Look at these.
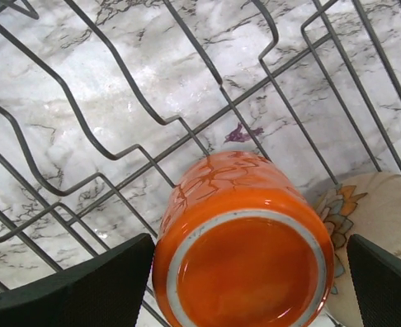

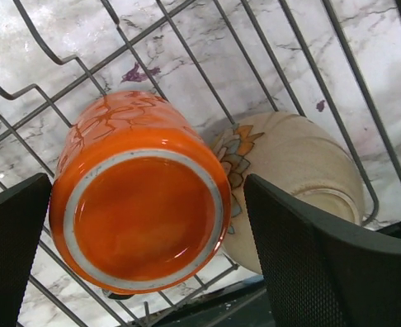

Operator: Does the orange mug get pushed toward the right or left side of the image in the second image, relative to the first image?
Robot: Left.
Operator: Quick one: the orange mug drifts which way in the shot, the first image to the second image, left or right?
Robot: Left.
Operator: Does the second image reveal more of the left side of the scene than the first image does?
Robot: No.
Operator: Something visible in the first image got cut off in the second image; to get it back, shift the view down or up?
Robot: Up.
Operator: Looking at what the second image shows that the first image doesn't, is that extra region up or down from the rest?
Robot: Down.
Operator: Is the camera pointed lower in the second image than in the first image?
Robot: Yes.
